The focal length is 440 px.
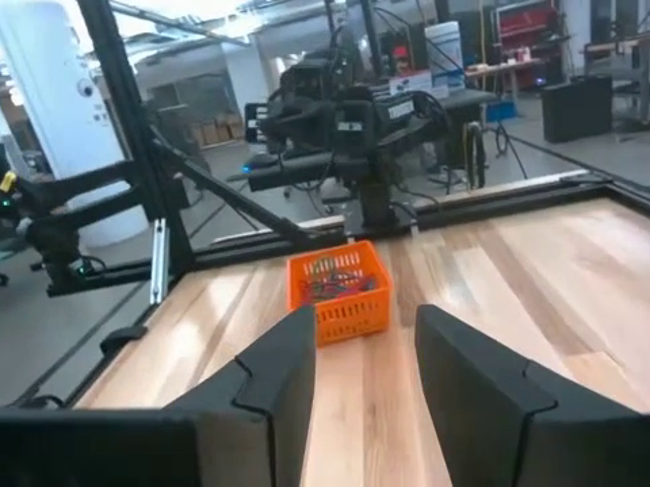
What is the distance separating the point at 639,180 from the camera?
112.61 inches

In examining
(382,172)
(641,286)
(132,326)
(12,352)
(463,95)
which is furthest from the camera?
(12,352)

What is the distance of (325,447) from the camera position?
0.347 m

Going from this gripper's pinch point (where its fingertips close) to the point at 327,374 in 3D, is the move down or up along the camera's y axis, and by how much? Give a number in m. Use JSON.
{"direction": "down", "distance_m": 0.111}

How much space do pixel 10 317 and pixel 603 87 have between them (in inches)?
203.59

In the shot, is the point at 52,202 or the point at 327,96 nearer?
the point at 327,96

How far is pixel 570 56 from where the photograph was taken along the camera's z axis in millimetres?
4103

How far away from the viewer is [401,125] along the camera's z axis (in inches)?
29.91

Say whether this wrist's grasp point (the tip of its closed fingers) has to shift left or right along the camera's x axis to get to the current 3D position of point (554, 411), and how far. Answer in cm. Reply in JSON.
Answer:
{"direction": "right", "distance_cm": 2.0}

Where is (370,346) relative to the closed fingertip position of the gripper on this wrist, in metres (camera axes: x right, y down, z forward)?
(0.037, 0.090, 0.351)

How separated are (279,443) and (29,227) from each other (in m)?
0.876

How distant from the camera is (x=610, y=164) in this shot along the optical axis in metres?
3.273

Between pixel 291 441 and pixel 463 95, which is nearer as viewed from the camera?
pixel 291 441

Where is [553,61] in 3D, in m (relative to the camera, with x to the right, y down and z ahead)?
(2.173, -1.735, 4.136)

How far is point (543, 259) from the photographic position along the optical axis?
1.828ft

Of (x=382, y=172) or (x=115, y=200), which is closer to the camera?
(x=382, y=172)

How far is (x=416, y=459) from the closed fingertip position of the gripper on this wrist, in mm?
256

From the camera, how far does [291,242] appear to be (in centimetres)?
77.4

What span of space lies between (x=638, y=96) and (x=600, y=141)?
25.55 inches

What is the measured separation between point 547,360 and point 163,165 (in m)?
0.647

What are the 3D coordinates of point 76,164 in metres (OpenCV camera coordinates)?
(-2.080, -0.663, 3.653)

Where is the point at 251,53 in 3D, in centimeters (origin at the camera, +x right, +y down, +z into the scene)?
(-67.8, -174.7, 401.8)

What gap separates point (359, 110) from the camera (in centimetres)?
56.2

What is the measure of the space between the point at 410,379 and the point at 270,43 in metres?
4.148

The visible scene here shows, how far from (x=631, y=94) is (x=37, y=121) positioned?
527.6 cm

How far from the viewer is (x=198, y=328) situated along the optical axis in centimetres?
58.5

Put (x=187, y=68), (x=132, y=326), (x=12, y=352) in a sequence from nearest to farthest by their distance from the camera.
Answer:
(x=132, y=326), (x=12, y=352), (x=187, y=68)
